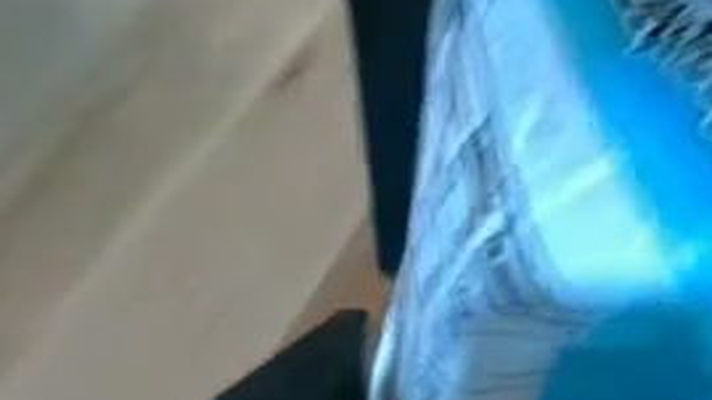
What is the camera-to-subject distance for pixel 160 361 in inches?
7.63

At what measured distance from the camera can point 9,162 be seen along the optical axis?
21.6 centimetres

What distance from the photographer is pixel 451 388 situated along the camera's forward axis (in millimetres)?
61

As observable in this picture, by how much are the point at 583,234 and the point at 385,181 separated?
80 millimetres

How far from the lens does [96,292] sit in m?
0.20

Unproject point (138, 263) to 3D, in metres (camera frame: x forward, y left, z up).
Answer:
(0.207, 0.050, -0.015)

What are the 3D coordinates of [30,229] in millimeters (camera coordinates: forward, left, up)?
(207, 74, -7)

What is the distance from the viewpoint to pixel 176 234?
0.696ft

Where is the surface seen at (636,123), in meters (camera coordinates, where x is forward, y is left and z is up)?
(0.062, -0.021, 0.006)

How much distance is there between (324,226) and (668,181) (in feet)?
0.54

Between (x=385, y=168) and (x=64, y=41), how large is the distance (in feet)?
0.46

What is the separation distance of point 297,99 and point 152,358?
8.5 centimetres

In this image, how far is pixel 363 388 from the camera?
97 mm

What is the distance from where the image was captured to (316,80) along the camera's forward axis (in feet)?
0.81

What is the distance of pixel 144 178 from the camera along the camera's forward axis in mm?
220

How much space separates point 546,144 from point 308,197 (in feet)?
0.54

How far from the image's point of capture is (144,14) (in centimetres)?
25.1

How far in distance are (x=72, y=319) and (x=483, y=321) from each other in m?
0.16
